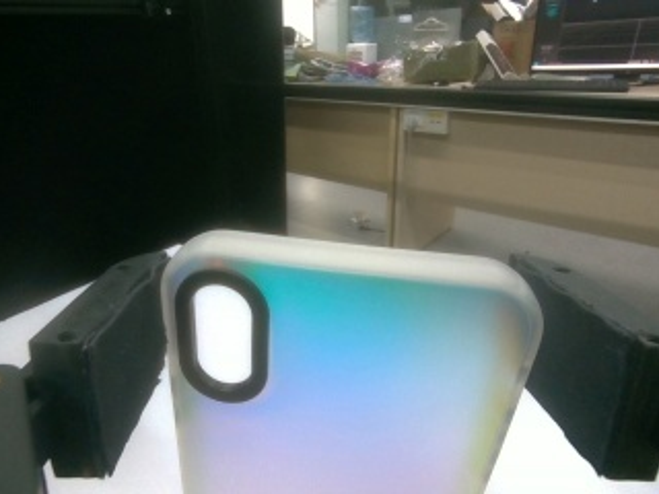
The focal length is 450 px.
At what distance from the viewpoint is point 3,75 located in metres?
0.91

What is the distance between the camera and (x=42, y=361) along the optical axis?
65 mm

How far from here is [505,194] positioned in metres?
1.60

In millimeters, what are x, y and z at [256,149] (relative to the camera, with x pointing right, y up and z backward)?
(-246, 327, -1479)

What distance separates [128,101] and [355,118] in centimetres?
87.8

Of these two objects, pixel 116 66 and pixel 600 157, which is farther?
pixel 600 157

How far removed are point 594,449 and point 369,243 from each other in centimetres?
210.3

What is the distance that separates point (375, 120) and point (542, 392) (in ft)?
5.68

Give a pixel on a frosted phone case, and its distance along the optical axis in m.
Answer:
(355,379), 0.083 m

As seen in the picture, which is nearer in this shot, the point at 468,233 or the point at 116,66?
the point at 116,66

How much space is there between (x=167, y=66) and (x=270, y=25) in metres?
0.34

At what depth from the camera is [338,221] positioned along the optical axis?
95.99 inches

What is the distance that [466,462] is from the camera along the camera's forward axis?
0.09 meters

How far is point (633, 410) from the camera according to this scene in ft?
0.25

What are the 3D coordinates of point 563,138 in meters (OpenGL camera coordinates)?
(0.715, 0.333, -1.426)

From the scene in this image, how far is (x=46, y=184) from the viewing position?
1034 mm

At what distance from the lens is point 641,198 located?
137.8 cm

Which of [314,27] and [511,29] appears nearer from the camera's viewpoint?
[511,29]
